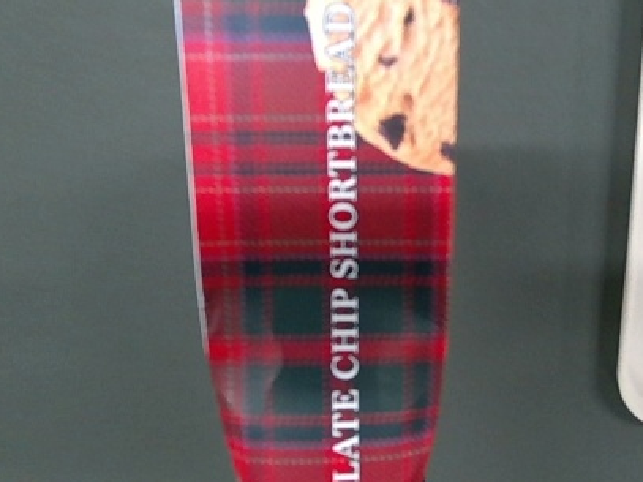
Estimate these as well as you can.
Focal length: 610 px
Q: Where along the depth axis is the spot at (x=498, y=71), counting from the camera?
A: 288 mm.
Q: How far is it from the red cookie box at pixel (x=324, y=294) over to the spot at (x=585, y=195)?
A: 242 mm.
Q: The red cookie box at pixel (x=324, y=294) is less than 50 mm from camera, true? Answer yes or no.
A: No.
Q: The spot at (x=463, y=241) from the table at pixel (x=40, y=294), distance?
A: 227 mm.
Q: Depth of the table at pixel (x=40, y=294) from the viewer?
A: 344 mm.
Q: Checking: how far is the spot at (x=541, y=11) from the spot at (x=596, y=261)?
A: 124 mm.
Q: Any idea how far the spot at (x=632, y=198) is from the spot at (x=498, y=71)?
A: 91 mm.
